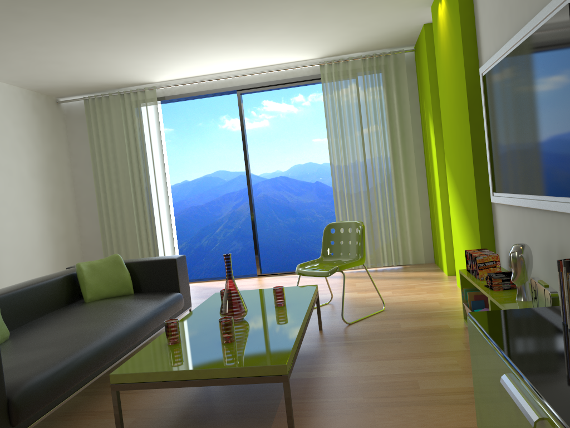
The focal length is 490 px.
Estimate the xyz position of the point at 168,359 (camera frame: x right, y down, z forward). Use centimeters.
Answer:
(-55, 69, 234)

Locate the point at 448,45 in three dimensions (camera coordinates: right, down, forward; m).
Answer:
(1.33, -1.36, 4.00)

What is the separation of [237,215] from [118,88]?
6.47m

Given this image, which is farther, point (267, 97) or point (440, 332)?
point (267, 97)

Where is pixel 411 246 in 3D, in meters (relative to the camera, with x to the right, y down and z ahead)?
(1.53, 0.39, 5.98)

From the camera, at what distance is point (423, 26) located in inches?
203

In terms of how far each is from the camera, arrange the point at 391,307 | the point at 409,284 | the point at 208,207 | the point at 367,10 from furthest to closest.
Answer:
1. the point at 208,207
2. the point at 409,284
3. the point at 367,10
4. the point at 391,307

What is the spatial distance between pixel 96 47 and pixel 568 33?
4.10 meters

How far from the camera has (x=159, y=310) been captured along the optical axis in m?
3.62

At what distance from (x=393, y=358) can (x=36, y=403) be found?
194 centimetres

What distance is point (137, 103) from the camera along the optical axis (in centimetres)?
643

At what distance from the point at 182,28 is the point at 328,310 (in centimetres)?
284

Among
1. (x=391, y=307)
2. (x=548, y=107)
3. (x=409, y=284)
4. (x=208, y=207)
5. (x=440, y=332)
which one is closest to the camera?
(x=548, y=107)

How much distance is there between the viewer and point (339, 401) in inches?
97.5

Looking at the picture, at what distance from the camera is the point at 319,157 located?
12.4 metres

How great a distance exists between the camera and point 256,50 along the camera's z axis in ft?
17.7

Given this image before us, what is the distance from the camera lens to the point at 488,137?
337 cm

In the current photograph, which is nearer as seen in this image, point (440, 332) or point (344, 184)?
point (440, 332)

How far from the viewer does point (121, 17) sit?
4.05 m

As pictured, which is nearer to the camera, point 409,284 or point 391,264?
point 409,284

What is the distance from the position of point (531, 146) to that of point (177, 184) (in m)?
10.4

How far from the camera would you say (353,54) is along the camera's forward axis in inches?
237

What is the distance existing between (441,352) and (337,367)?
646 millimetres
